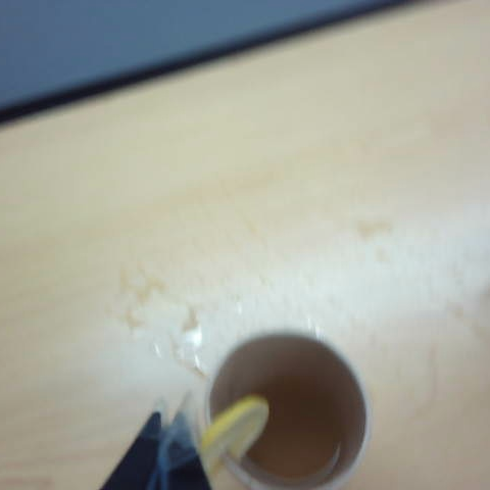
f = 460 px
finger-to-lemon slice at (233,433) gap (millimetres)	109
